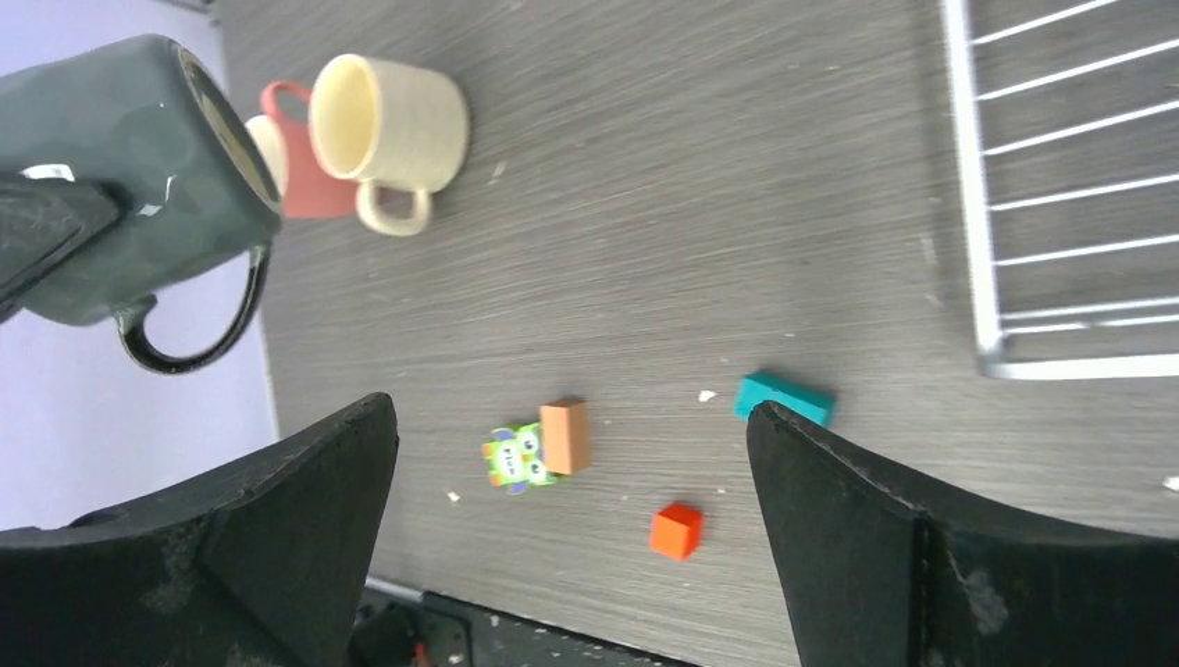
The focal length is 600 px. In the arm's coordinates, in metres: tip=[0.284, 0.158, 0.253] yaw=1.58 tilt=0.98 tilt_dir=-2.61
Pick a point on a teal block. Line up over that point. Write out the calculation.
Teal block: at (763, 382)
Spot straight below the gripper: (827, 346)
Error right in the image ≈ -0.029 m
Error up in the image ≈ -0.021 m
Image right, in the arm's axes = (cos(yaw), sin(yaw)) = (cos(1.58), sin(1.58)) = (-0.009, 1.000)
Image up, in the arm's axes = (-sin(yaw), cos(yaw)) = (-1.000, -0.009)
Move = error right × image right + error up × image up = -0.029 × (-0.009, 1.000) + (-0.021) × (-1.000, -0.009) = (0.021, -0.029) m
Goal = tip + move = (0.284, 0.158) + (0.021, -0.029) = (0.305, 0.129) m
Length of the move = √(0.021² + (-0.029)²) = 0.036 m
Already lined up (within 0.02 m)? 0.036 ≥ 0.02, so no
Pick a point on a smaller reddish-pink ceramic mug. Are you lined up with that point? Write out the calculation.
Smaller reddish-pink ceramic mug: at (317, 195)
Spot straight below the gripper: (827, 346)
Error right in the image ≈ -0.395 m
Error up in the image ≈ 0.117 m
Image right, in the arm's axes = (cos(yaw), sin(yaw)) = (cos(1.58), sin(1.58)) = (-0.009, 1.000)
Image up, in the arm's axes = (-sin(yaw), cos(yaw)) = (-1.000, -0.009)
Move = error right × image right + error up × image up = -0.395 × (-0.009, 1.000) + 0.117 × (-1.000, -0.009) = (-0.113, -0.396) m
Goal = tip + move = (0.284, 0.158) + (-0.113, -0.396) = (0.171, -0.238) m
Length of the move = √((-0.113)² + (-0.396)²) = 0.412 m
Lined up (within 0.02 m)? 0.412 ≥ 0.02, so no
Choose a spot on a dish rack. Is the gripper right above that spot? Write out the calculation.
Dish rack: at (1119, 318)
Spot straight below the gripper: (827, 346)
Error right in the image ≈ 0.126 m
Error up in the image ≈ 0.019 m
Image right, in the arm's axes = (cos(yaw), sin(yaw)) = (cos(1.58), sin(1.58)) = (-0.009, 1.000)
Image up, in the arm's axes = (-sin(yaw), cos(yaw)) = (-1.000, -0.009)
Move = error right × image right + error up × image up = 0.126 × (-0.009, 1.000) + 0.019 × (-1.000, -0.009) = (-0.020, 0.126) m
Goal = tip + move = (0.284, 0.158) + (-0.020, 0.126) = (0.264, 0.284) m
Length of the move = √((-0.020)² + 0.126²) = 0.128 m
Lined up (within 0.02 m)? 0.128 ≥ 0.02, so no
